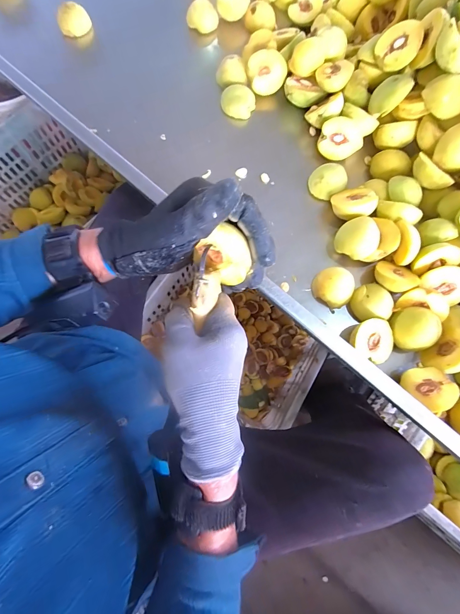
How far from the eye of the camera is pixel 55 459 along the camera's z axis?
0.225 m

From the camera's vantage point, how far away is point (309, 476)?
0.336m

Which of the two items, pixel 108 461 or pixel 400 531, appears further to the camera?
pixel 400 531

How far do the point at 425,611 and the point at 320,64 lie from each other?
119.3 centimetres

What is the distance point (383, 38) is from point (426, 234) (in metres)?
0.322

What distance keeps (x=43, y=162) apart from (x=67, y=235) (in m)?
0.728

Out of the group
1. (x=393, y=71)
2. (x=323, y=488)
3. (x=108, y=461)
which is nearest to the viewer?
(x=108, y=461)

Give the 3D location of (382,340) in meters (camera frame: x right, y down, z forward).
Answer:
(0.211, 0.046, 0.402)

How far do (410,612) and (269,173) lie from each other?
3.388ft

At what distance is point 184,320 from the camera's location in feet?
0.796

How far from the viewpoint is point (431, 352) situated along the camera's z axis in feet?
1.320

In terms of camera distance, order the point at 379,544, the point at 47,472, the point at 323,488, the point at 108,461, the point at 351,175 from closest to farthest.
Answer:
the point at 47,472 < the point at 108,461 < the point at 323,488 < the point at 351,175 < the point at 379,544

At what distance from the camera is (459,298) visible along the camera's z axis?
418 millimetres

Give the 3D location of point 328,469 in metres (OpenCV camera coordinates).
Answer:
(0.114, 0.186, 0.335)

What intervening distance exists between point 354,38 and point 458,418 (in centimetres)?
68.0

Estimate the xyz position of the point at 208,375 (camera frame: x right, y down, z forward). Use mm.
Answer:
(-17, 52, 224)

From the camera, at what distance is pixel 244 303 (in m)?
0.664

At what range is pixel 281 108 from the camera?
0.545m

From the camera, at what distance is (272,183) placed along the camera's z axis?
50.1 centimetres

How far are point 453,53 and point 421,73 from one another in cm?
7.5

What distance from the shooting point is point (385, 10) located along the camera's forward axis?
53.5cm

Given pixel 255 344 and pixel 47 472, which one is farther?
pixel 255 344

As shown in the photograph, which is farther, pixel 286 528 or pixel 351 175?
pixel 351 175
